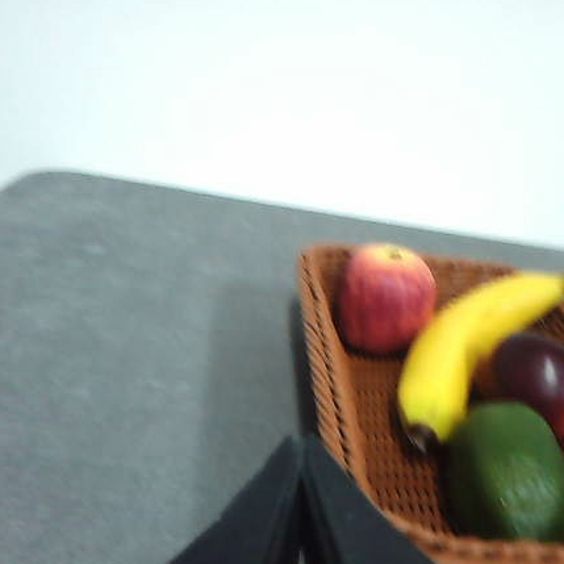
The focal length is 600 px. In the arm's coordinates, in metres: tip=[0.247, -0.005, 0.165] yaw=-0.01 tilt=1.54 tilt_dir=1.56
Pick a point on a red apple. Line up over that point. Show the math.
Red apple: pixel (387, 296)
Where the gripper would land: below the image
Error right in the image ≈ 0.065 m
Error up in the image ≈ 0.268 m
Image right, in the arm's axes = (cos(yaw), sin(yaw)) = (cos(-0.01), sin(-0.01)) = (1.000, -0.010)
Image up, in the arm's axes = (-sin(yaw), cos(yaw)) = (0.010, 1.000)
Move = error right × image right + error up × image up = 0.065 × (1.000, -0.010) + 0.268 × (0.010, 1.000) = (0.068, 0.267) m
New position = tip + move = (0.247, -0.005) + (0.068, 0.267) = (0.315, 0.262) m
Distance to move = √(0.068² + 0.267²) = 0.276 m
Lined up already (within 0.02 m)? 0.276 ≥ 0.02, so no
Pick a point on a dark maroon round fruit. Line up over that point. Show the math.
Dark maroon round fruit: pixel (546, 380)
Where the gripper would land: below the image
Error right in the image ≈ 0.147 m
Error up in the image ≈ 0.191 m
Image right, in the arm's axes = (cos(yaw), sin(yaw)) = (cos(-0.01), sin(-0.01)) = (1.000, -0.010)
Image up, in the arm's axes = (-sin(yaw), cos(yaw)) = (0.010, 1.000)
Move = error right × image right + error up × image up = 0.147 × (1.000, -0.010) + 0.191 × (0.010, 1.000) = (0.149, 0.190) m
New position = tip + move = (0.247, -0.005) + (0.149, 0.190) = (0.396, 0.185) m
Distance to move = √(0.149² + 0.190²) = 0.241 m
Lined up already (within 0.02 m)? 0.241 ≥ 0.02, so no
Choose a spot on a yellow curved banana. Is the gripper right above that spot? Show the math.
Yellow curved banana: pixel (476, 343)
Where the gripper would land: below the image
Error right in the image ≈ 0.126 m
Error up in the image ≈ 0.249 m
Image right, in the arm's axes = (cos(yaw), sin(yaw)) = (cos(-0.01), sin(-0.01)) = (1.000, -0.010)
Image up, in the arm's axes = (-sin(yaw), cos(yaw)) = (0.010, 1.000)
Move = error right × image right + error up × image up = 0.126 × (1.000, -0.010) + 0.249 × (0.010, 1.000) = (0.128, 0.248) m
New position = tip + move = (0.247, -0.005) + (0.128, 0.248) = (0.375, 0.243) m
Distance to move = √(0.128² + 0.248²) = 0.279 m
Lined up (within 0.02 m)? 0.279 ≥ 0.02, so no
